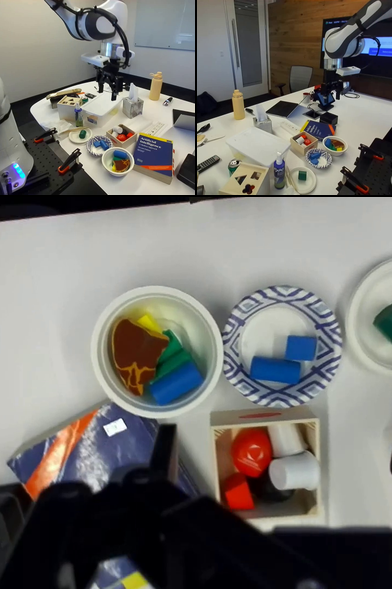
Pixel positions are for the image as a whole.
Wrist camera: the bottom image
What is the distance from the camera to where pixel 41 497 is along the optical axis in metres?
0.107

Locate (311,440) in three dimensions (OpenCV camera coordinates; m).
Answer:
(0.149, 0.062, 0.513)

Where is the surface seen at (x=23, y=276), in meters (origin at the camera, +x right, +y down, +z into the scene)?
(-0.213, -0.145, 0.504)

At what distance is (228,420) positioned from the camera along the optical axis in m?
0.508

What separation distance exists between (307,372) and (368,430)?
124 mm

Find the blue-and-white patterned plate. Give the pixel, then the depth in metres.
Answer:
[326, 312], 0.486 metres

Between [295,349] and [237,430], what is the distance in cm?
13.4

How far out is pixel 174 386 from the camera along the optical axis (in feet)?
1.630

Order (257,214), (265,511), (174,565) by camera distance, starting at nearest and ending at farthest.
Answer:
(174,565)
(257,214)
(265,511)

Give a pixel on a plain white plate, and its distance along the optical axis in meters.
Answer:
[364, 325], 0.515 meters

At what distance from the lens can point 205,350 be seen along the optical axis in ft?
1.645

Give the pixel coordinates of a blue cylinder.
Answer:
(176, 382)

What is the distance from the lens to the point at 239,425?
19.21 inches

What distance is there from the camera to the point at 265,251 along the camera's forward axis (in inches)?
19.54

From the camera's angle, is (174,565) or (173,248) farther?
(173,248)

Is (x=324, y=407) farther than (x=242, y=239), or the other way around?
(x=324, y=407)

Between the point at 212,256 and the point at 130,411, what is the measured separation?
218mm

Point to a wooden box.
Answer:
(265,418)

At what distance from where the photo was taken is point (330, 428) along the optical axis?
0.551 metres

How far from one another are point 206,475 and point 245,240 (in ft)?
1.048

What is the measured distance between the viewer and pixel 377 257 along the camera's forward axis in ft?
1.629

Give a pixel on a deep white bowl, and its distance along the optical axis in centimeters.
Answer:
(102, 338), 46.5 centimeters
